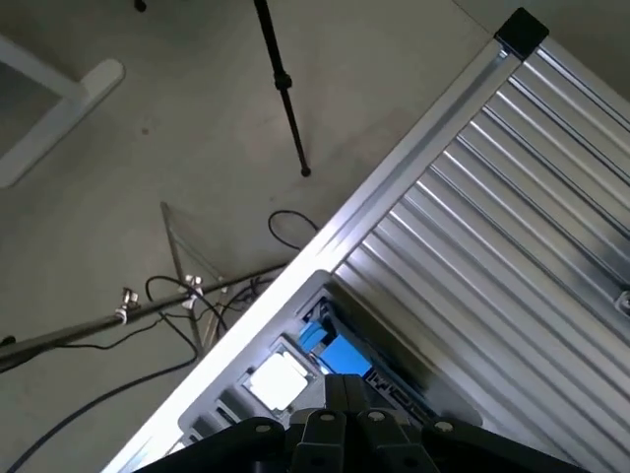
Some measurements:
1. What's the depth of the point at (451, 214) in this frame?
Approximately 0.380 meters
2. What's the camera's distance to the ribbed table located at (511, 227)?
Approximately 0.376 meters
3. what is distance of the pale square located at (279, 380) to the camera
Approximately 0.358 meters
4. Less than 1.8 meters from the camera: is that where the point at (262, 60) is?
Yep
